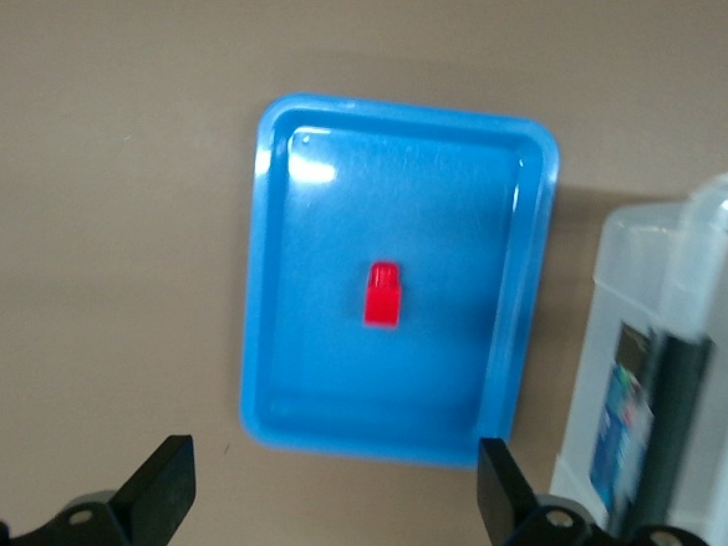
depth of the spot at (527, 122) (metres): 0.421
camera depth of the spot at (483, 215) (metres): 0.459
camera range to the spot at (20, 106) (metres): 0.445
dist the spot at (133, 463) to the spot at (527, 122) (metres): 0.519
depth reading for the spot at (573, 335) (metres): 0.479
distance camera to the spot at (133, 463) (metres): 0.507
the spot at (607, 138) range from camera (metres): 0.448
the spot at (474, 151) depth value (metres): 0.449
